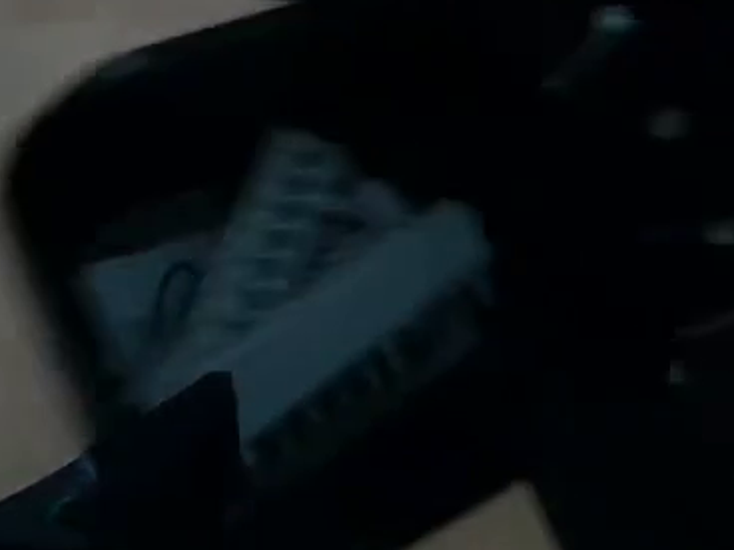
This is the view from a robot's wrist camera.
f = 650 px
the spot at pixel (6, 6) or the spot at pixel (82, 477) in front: The spot at pixel (82, 477)
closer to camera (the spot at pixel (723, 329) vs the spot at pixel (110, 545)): The spot at pixel (110, 545)
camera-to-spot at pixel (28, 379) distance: 16.3 cm
